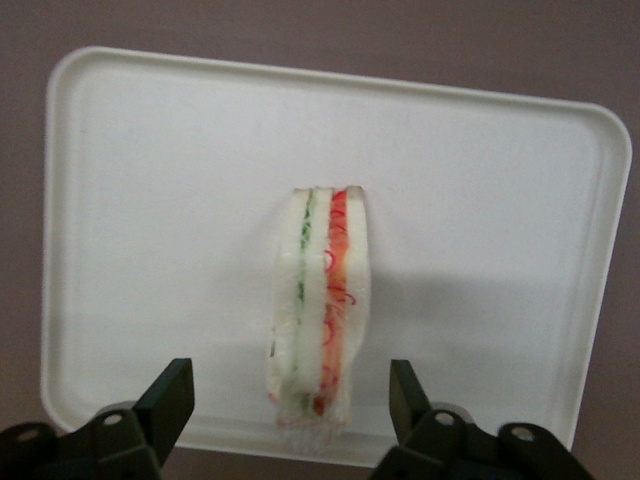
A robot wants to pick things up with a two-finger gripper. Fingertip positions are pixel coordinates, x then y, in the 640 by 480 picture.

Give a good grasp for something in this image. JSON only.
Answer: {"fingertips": [[258, 304], [381, 313]]}

